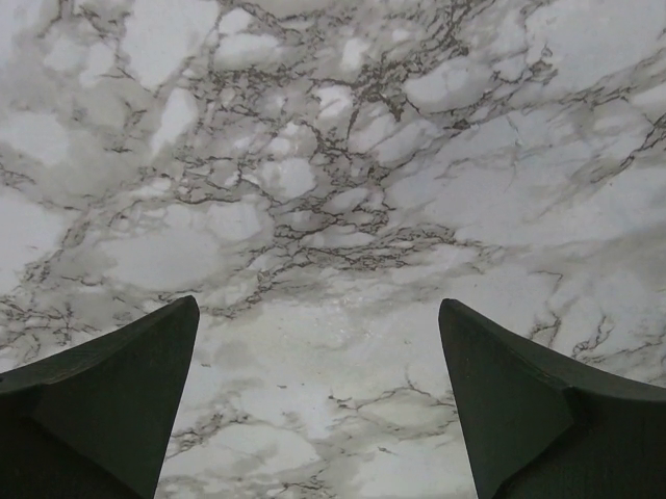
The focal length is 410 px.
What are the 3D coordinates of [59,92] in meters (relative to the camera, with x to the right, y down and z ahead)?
(-0.155, -0.091, 0.226)

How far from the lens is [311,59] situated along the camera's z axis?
202mm

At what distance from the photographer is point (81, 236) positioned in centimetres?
25.6

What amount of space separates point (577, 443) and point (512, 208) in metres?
0.166

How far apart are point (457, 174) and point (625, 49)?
0.294 ft

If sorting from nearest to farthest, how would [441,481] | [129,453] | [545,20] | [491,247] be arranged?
[129,453], [545,20], [491,247], [441,481]

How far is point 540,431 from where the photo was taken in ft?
0.250

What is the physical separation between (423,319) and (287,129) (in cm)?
13.3

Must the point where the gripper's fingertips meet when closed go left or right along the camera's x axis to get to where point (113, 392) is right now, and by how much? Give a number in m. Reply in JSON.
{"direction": "left", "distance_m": 0.044}

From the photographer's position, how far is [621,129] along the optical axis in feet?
0.631

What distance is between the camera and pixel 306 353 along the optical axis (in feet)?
0.858

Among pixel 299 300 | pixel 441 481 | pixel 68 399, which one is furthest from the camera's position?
pixel 441 481

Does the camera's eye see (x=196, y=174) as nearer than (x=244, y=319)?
Yes

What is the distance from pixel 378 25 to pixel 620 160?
135mm

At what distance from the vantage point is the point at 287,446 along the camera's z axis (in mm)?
291

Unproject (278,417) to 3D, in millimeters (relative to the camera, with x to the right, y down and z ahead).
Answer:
(-40, 113, 283)

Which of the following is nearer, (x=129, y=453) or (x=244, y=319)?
(x=129, y=453)

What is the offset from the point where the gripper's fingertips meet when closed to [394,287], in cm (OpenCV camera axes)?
(4.1, 0.0, 8.8)

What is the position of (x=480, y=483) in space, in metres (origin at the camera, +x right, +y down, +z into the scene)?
(0.039, 0.062, 0.109)

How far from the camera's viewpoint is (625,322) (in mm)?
224

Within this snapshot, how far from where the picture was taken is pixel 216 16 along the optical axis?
201mm

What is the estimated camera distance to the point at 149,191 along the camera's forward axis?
239 mm

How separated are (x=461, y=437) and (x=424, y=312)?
96 mm

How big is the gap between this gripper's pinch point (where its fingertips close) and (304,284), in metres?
0.097

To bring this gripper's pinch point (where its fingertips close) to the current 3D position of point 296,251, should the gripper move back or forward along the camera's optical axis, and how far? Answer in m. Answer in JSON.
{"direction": "forward", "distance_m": 0.089}

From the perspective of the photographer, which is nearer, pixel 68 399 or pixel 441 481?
pixel 68 399

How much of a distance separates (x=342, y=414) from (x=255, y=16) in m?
0.241
